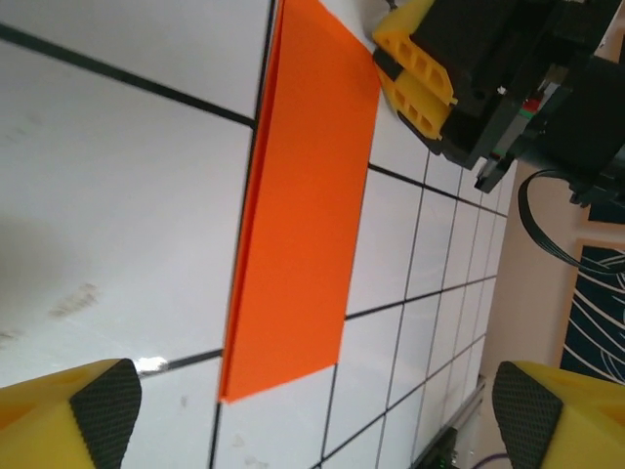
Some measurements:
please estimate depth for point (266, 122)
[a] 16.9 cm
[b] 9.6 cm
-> [a]
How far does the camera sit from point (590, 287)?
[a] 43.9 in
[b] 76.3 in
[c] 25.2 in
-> [c]
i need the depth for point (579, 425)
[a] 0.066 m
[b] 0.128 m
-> [a]
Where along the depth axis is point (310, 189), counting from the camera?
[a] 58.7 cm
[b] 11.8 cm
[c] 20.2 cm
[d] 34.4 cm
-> [c]
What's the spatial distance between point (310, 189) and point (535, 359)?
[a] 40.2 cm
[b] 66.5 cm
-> [b]
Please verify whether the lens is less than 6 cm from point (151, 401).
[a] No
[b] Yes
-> [a]
